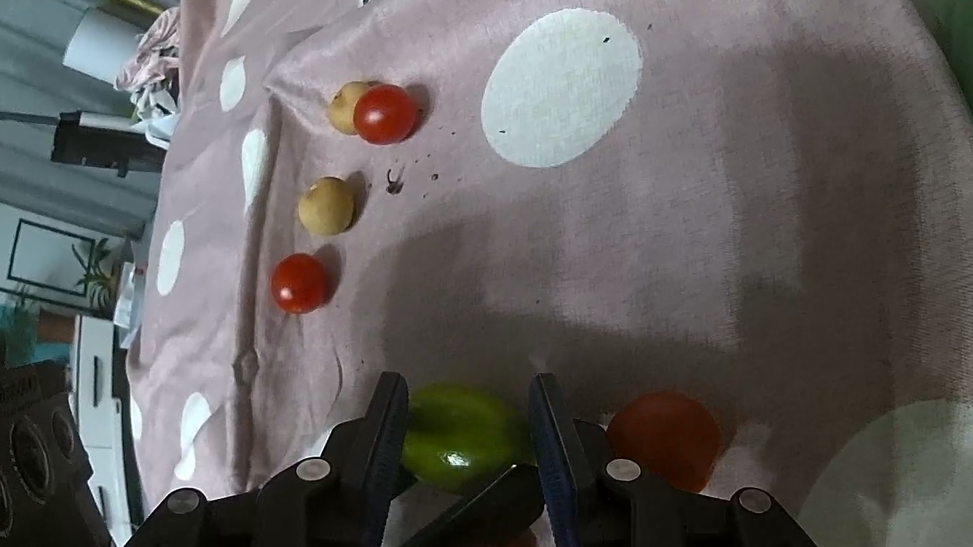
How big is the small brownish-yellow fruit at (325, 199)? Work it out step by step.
Physical size: about 2.6 cm
Edge pixels: (325, 177), (325, 235)
Size in the image = 235 - 177 = 58 px
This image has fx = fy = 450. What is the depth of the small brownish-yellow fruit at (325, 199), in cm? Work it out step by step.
Depth = focal length * physical size / size in the image = 450 * 2.6 / 58 = 20.2 cm
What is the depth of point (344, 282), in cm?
19.6
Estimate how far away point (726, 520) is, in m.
0.065
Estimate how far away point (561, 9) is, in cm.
15.8
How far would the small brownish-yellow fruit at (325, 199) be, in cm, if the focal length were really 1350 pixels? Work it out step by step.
Depth = focal length * physical size / size in the image = 1350 * 2.6 / 58 = 60.5 cm
